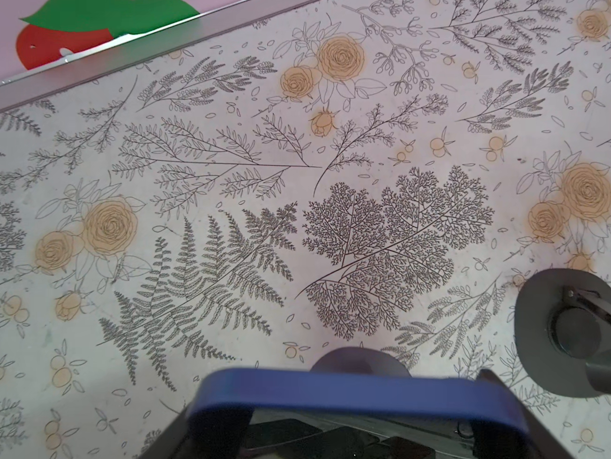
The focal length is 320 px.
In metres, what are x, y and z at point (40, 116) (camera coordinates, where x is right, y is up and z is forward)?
(-0.205, 0.085, 0.280)

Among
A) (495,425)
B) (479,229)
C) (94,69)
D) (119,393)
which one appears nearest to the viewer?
(495,425)

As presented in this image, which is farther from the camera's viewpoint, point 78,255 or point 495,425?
point 78,255

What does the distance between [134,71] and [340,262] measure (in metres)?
0.222

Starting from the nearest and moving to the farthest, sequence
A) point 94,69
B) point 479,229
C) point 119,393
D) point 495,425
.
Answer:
point 495,425 → point 479,229 → point 119,393 → point 94,69

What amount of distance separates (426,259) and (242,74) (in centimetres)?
20.2

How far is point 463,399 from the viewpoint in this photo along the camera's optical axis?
0.192 ft

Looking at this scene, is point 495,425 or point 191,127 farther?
point 191,127

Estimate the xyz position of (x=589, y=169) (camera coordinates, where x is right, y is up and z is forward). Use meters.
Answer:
(0.225, 0.044, 0.216)

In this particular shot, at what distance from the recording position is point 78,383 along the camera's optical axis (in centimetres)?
24.9

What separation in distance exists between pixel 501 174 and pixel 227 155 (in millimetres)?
216

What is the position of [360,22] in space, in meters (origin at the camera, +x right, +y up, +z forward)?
(0.048, 0.166, 0.256)

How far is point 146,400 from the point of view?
9.50 inches

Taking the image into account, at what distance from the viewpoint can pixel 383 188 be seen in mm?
236

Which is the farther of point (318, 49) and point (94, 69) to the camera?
point (94, 69)

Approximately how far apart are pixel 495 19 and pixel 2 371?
0.449 meters

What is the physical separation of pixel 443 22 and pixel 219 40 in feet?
0.626

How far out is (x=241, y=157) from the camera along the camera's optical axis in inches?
10.02

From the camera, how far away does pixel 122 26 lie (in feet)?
0.948

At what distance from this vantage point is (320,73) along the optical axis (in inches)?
10.04

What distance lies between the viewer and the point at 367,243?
0.764 feet

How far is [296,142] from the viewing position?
0.250 m

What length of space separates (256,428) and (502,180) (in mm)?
232
